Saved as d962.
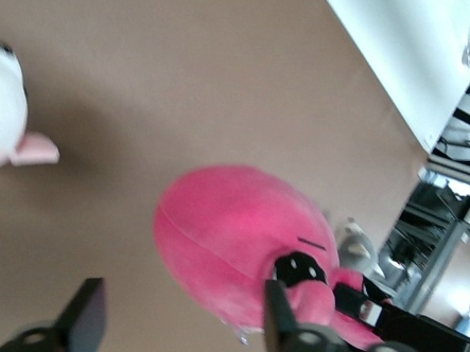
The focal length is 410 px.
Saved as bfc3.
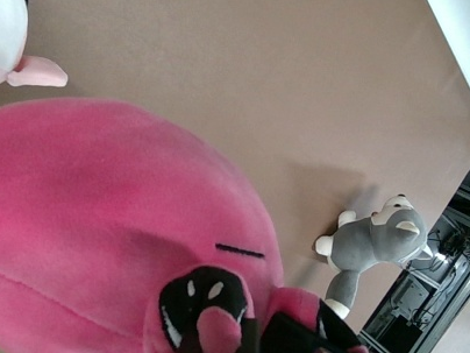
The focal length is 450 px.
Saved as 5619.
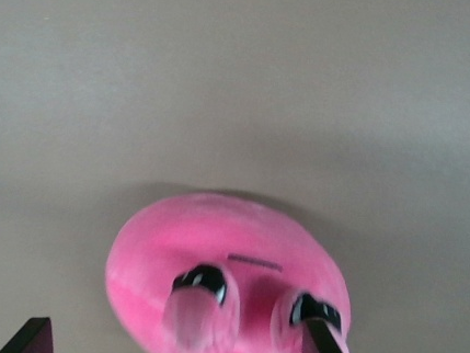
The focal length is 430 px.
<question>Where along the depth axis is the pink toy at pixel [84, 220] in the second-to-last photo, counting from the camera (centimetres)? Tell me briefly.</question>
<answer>Close to 18.2 cm.</answer>
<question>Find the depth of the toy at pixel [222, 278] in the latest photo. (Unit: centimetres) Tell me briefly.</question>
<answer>It's roughly 23.8 cm from the lens.</answer>
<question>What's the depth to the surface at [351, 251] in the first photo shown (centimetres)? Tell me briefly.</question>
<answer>Its depth is about 85.3 cm.</answer>
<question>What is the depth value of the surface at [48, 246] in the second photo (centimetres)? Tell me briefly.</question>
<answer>It's roughly 17.6 cm from the lens.</answer>
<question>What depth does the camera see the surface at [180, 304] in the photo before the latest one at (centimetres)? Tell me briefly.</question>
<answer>15.0 cm, roughly.</answer>
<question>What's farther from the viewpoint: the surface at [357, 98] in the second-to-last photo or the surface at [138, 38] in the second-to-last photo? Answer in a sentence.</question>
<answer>The surface at [357, 98] in the second-to-last photo is the more distant one.</answer>
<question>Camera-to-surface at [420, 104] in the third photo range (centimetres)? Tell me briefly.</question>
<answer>It's about 38.5 cm away.</answer>
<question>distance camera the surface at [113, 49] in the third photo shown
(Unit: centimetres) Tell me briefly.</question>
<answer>It's 35.8 cm away.</answer>
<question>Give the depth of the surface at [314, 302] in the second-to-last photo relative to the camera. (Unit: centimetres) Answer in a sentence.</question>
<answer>The camera is 22.5 cm from the surface at [314, 302] in the second-to-last photo.</answer>
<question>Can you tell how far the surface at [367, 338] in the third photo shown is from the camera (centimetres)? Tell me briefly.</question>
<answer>Roughly 41.4 cm.</answer>
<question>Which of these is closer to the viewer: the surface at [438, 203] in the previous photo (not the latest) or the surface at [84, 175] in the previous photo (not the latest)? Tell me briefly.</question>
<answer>the surface at [84, 175] in the previous photo (not the latest)</answer>
